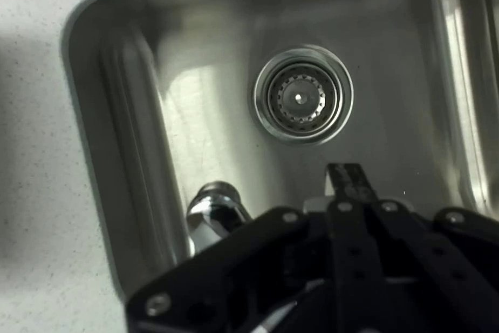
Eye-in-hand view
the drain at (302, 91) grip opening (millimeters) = 115
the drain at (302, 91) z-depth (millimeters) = 477
